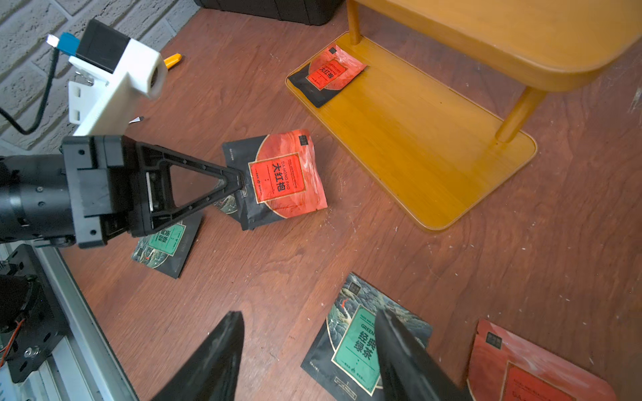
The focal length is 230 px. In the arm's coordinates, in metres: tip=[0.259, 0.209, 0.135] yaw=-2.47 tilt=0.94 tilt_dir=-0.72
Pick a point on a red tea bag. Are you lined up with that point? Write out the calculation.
Red tea bag: pixel (285, 176)
Spot straight below the gripper: (345, 319)
Gap right in the image ~ -0.051 m
Gap up in the image ~ 0.124 m
Image right, in the arm's axes = (cos(yaw), sin(yaw)) = (cos(-2.47), sin(-2.47)) = (-0.783, -0.622)
Image up, in the arm's axes = (-sin(yaw), cos(yaw)) = (0.622, -0.783)
Move = gap right * image right + gap up * image up = -0.051 * (-0.783, -0.622) + 0.124 * (0.622, -0.783) = (0.117, -0.065) m
New position = tip + move = (0.259, 0.209) + (0.117, -0.065) = (0.376, 0.144) m
Distance to move = sqrt(0.117**2 + (-0.065)**2) = 0.134 m
Lined up (within 0.02 m)? 0.134 >= 0.02, so no
